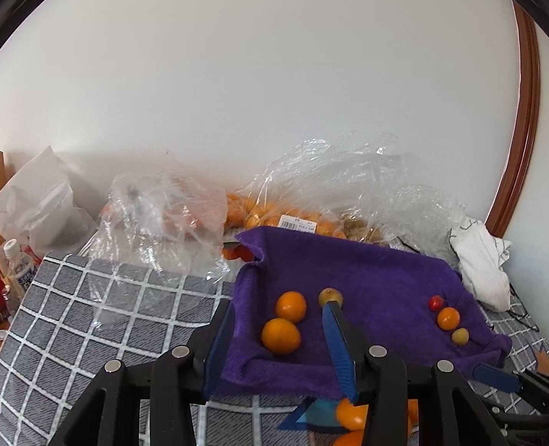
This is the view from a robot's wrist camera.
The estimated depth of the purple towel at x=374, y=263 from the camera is 33.2 cm.
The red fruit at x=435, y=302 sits 26.3 cm from the camera.
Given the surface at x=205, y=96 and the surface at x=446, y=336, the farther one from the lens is the surface at x=205, y=96.
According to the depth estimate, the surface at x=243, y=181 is 42.9 cm from the camera.
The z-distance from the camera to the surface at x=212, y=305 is 22.6 cm.
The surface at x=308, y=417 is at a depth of 13.9 cm.
